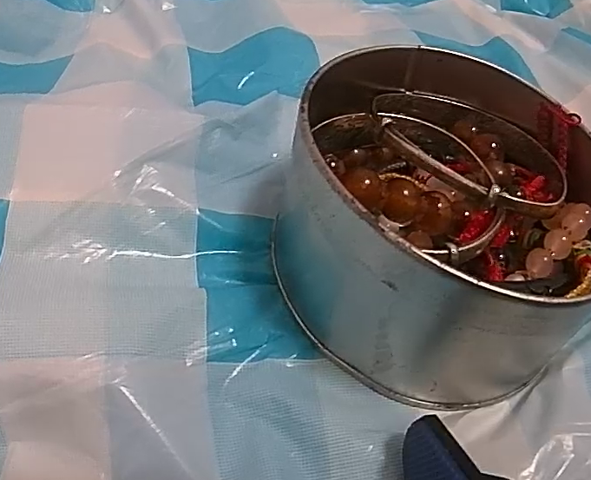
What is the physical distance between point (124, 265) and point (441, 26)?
22.3 cm

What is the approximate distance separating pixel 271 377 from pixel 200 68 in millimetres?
138

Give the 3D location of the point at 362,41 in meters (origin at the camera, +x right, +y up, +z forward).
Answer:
(0.034, 0.092, 0.237)

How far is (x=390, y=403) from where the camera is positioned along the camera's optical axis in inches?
5.03

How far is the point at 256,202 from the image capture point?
6.48 inches

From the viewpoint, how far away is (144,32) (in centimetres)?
23.4

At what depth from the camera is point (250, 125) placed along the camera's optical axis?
0.592ft

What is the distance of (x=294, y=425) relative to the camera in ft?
0.403

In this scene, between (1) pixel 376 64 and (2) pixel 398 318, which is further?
(1) pixel 376 64

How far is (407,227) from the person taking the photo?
13.9cm

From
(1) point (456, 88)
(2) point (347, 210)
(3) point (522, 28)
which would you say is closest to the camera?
(2) point (347, 210)

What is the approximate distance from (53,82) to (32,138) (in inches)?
2.05

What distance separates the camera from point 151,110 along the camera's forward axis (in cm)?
16.4

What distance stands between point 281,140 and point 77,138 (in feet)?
0.222

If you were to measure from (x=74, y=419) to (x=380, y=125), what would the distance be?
114mm

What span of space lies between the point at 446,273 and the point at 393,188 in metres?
0.044

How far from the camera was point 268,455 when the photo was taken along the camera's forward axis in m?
0.118

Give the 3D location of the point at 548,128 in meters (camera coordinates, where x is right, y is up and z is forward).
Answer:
(0.084, 0.036, 0.159)

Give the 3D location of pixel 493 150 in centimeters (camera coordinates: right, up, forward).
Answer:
(6.5, 2.9, 16.4)

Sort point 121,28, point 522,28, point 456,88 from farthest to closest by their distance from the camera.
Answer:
point 522,28
point 121,28
point 456,88

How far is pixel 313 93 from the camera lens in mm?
135

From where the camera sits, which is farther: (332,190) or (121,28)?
(121,28)

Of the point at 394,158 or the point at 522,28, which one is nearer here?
the point at 394,158
